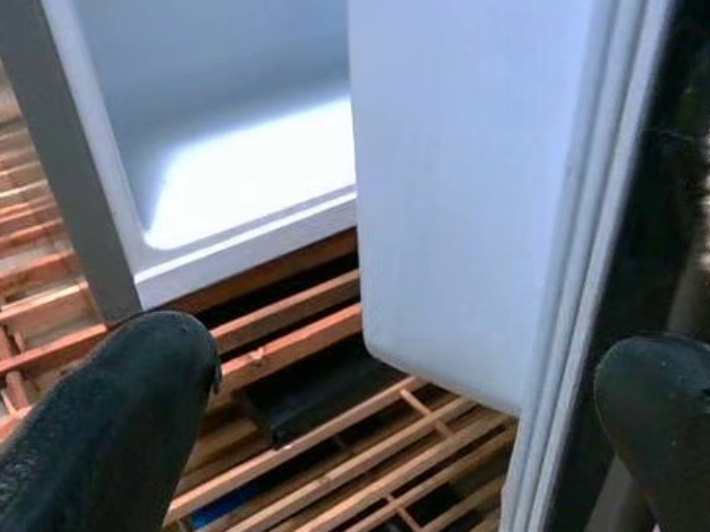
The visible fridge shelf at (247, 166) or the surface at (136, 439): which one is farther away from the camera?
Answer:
Of the pair the visible fridge shelf at (247, 166) and the surface at (136, 439), the one farther out is the visible fridge shelf at (247, 166).
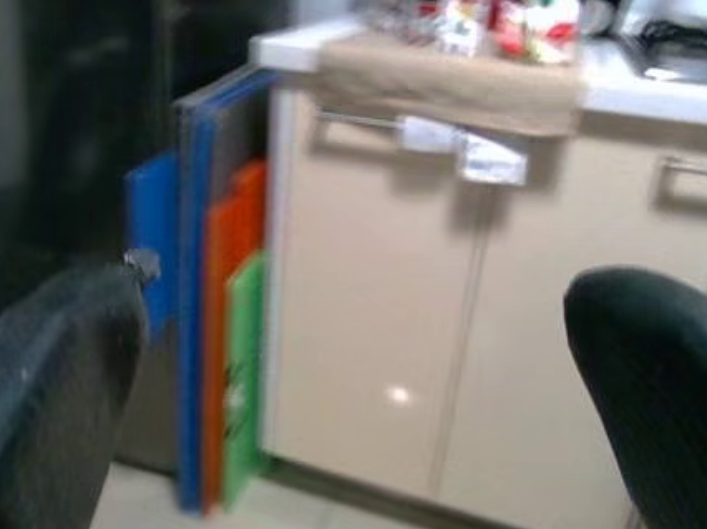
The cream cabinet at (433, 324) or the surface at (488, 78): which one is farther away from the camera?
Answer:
Of the pair the cream cabinet at (433, 324) and the surface at (488, 78), the one farther out is the cream cabinet at (433, 324).
